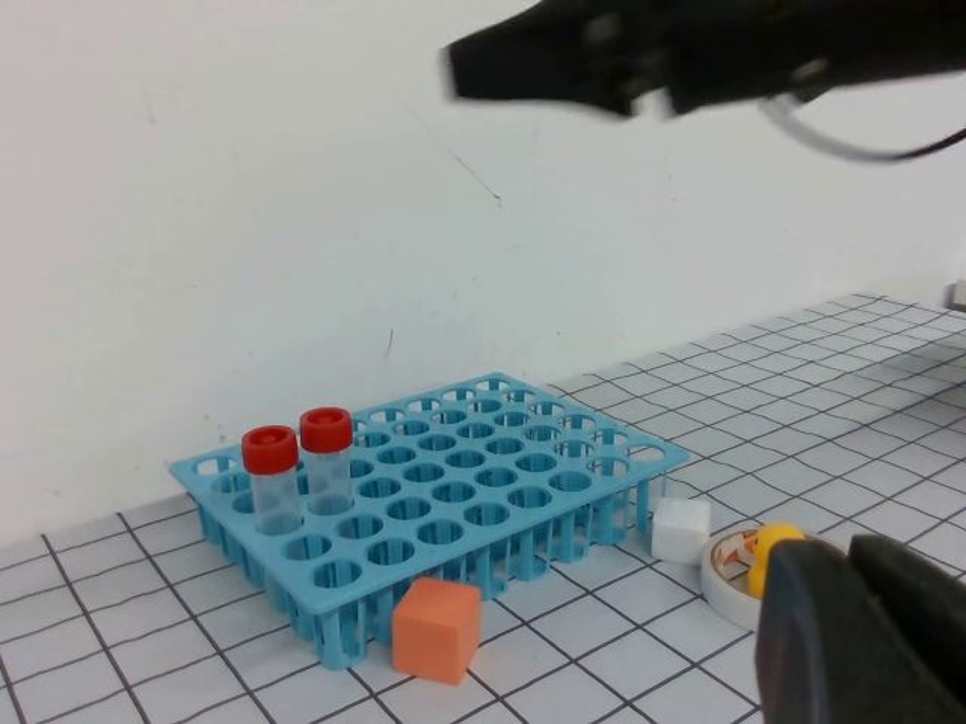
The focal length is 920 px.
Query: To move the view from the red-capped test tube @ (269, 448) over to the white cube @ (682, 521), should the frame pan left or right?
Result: right
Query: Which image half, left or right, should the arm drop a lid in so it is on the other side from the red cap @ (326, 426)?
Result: right
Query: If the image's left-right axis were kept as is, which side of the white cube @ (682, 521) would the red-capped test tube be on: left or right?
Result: left
